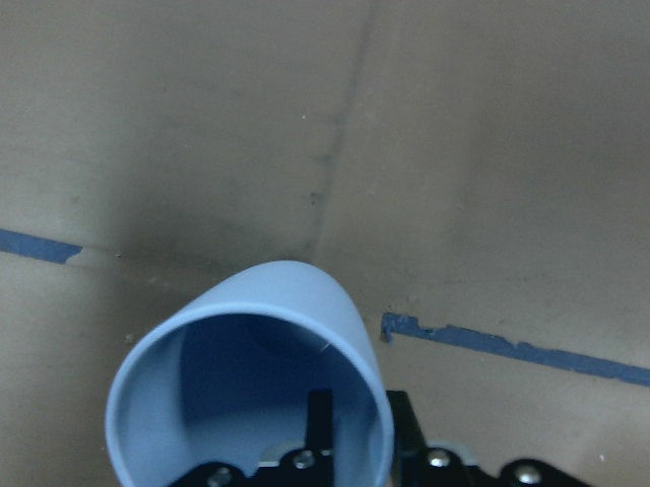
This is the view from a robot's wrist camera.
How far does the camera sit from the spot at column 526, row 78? 23 cm
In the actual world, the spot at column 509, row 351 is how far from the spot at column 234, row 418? 15 cm
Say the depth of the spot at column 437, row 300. 24 cm
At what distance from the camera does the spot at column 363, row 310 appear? 24 cm
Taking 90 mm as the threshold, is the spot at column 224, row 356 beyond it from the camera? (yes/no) yes
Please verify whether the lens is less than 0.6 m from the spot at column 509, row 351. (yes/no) yes
